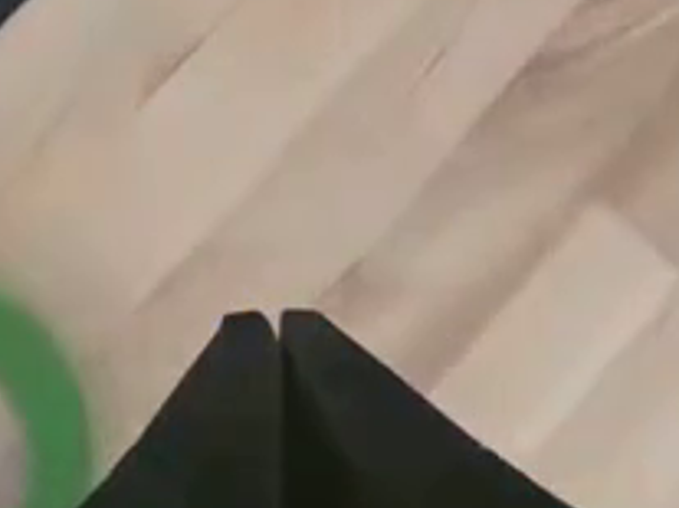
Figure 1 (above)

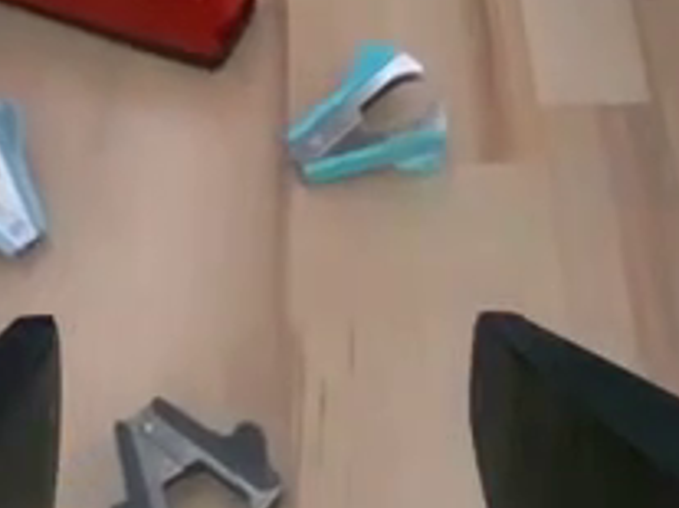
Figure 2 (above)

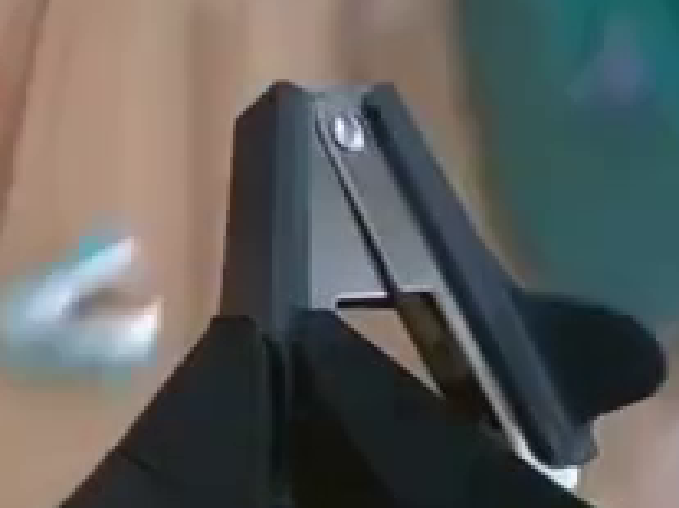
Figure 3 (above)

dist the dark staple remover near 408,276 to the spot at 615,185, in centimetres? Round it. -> Approx. 31 centimeters.
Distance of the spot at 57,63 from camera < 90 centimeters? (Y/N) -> Y.
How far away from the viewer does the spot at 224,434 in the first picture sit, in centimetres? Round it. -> Approx. 8 centimeters.
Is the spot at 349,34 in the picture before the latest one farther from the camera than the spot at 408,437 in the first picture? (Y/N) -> Y.
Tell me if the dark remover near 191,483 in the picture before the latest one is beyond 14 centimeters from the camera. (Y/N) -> Y.
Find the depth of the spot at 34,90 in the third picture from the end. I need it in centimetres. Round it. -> Approx. 36 centimeters.
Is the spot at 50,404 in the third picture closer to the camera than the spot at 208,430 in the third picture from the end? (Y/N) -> N.
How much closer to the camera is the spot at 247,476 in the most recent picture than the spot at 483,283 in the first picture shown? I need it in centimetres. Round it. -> 32 centimeters.
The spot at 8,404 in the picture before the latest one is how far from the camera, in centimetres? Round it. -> Approx. 8 centimeters.
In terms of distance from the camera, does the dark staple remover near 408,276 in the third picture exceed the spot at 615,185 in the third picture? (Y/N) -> N.
